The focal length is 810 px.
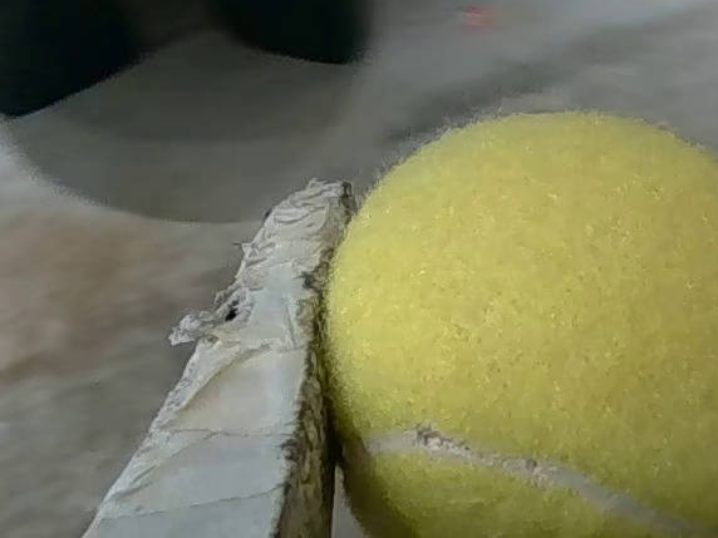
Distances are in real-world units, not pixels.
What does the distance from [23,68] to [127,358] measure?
0.535 meters

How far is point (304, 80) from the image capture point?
1188 millimetres

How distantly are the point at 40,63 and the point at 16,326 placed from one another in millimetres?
437

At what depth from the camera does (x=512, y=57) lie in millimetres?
1113

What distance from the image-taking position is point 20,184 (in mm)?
1176

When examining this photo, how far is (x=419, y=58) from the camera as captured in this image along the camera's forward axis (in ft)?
3.804

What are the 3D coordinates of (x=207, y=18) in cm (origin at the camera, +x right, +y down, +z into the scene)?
(-23.7, -40.1, 133.9)

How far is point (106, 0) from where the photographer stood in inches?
48.38

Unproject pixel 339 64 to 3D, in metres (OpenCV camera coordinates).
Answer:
(-0.026, -0.298, 1.195)

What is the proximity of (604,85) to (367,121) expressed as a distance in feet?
1.051

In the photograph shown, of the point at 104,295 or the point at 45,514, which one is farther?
the point at 104,295

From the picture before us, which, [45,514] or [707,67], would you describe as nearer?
[45,514]

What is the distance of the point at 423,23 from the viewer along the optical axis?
1.211 meters

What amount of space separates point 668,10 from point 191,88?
0.704m

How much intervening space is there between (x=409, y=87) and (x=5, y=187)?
565 millimetres

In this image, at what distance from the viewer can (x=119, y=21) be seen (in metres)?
1.257

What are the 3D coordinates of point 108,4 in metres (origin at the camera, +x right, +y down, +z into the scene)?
(-0.357, -0.384, 1.233)

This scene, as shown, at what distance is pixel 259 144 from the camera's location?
1120 millimetres

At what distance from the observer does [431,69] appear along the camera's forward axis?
1.137 m

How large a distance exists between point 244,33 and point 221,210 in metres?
0.344
